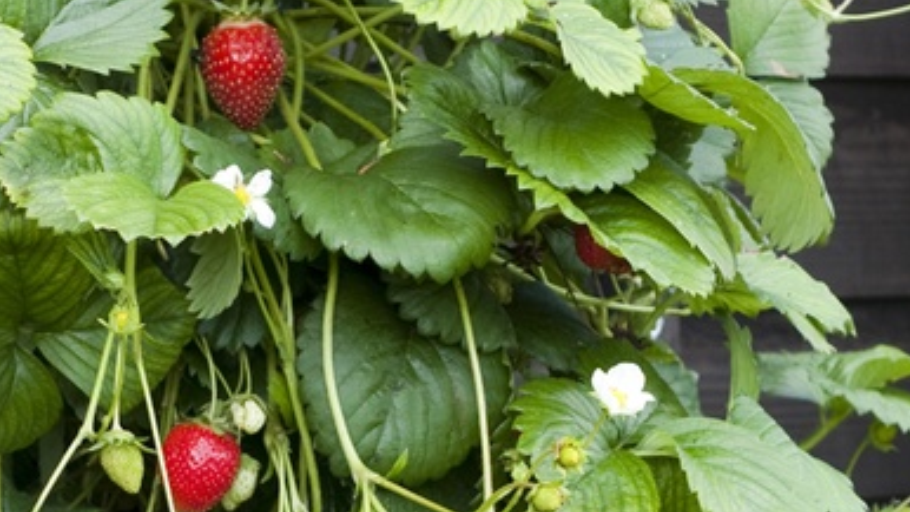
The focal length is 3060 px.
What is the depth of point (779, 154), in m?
0.894
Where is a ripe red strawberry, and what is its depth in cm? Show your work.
Pixel: (244, 69)
Endpoints: (241, 17), (246, 128)
Apparent span = sqrt((246 - 241)^2 + (128 - 17)^2) = 111 px
Physical span: about 3.2 cm
Distance from the camera = focal length * physical span / apparent span = 3060 * 3.2 / 111 = 88.2 cm
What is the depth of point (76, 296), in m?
0.856
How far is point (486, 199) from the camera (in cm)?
86.3
